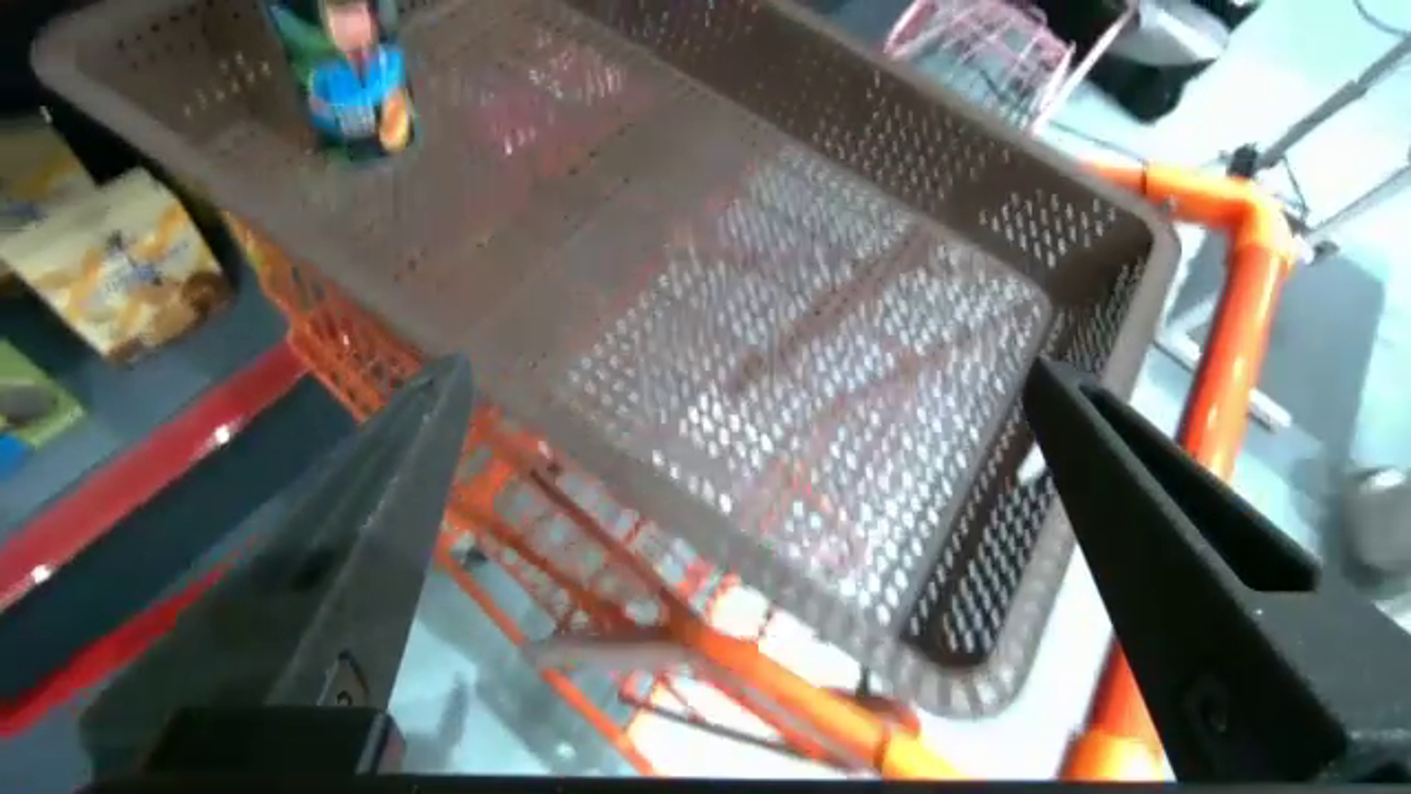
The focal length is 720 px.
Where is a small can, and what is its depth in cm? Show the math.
Position in the image: (336, 34)
Edge pixels: (298, 82), (405, 65)
Size in pixels = √((405 - 298)² + (82 - 65)²) = 108 px
Physical size ≈ 5.6 cm
Depth = focal length × physical size / size in pixels = 720 × 5.6 / 108 = 37.3 cm
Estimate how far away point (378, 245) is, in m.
0.429
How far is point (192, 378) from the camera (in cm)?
63.6
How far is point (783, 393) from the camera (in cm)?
44.3
